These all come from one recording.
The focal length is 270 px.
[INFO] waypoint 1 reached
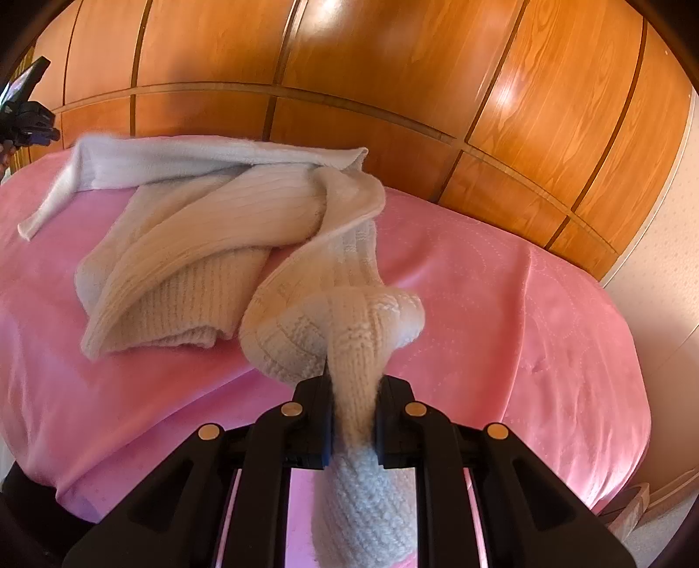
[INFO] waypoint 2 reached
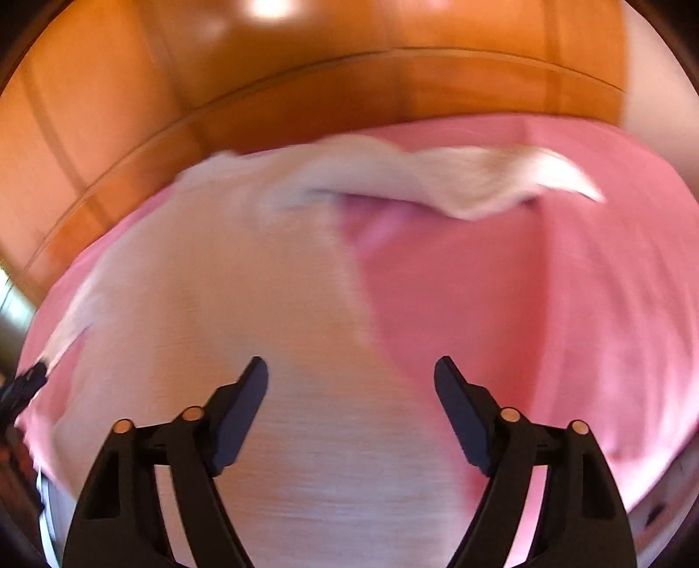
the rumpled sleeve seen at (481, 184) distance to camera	22.5 cm
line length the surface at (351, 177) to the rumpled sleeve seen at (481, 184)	12.7 cm
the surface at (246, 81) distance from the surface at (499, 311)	49.8 cm
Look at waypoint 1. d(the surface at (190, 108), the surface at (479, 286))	69.4 cm
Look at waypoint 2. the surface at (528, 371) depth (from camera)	14.5 cm
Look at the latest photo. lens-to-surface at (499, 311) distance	17.2 cm
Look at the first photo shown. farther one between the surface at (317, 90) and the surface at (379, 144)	The surface at (379, 144)
